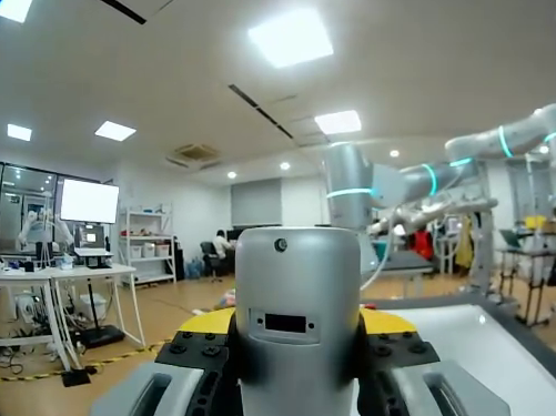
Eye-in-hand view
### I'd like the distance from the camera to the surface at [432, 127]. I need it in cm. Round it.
307 cm.

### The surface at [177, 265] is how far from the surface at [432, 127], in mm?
5692 mm.

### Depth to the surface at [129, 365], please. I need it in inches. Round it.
49 in.

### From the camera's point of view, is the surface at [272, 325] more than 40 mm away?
Yes.

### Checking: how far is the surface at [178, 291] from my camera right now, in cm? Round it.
376 cm.

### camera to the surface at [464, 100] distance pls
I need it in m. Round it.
2.17 m.

